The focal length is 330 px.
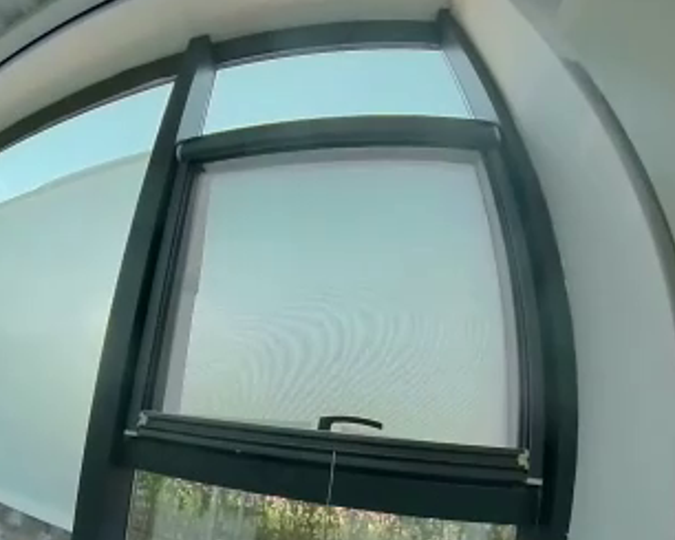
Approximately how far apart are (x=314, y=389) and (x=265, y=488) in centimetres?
23.1

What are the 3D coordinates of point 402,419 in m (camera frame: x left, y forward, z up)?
(-0.145, 0.657, -0.287)

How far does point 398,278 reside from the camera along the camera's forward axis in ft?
2.676

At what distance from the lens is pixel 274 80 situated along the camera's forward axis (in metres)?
1.222

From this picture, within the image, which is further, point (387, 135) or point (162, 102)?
point (162, 102)

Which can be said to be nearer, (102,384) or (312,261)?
(102,384)

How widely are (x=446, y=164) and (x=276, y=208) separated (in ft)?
1.565

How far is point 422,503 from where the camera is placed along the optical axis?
20.66 inches

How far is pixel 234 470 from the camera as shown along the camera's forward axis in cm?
52.8

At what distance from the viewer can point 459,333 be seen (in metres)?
0.757

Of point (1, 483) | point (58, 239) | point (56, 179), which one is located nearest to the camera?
point (1, 483)

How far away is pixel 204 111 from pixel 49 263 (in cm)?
74.9

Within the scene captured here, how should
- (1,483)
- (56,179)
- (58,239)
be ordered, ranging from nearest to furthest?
(1,483) → (58,239) → (56,179)

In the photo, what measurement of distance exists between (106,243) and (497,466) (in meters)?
1.114

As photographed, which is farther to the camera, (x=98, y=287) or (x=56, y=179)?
(x=56, y=179)

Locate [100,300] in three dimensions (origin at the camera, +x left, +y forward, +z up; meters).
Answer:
(0.635, 0.766, -0.048)

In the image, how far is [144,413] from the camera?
0.563 m

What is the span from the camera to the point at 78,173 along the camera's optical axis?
3.438ft

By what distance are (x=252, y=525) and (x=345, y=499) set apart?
0.219 metres

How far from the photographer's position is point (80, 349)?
699mm

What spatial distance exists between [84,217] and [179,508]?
97.2 centimetres

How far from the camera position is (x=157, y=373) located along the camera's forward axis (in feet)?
2.114

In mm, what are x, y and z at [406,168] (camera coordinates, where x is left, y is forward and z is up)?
(-191, 986, 272)
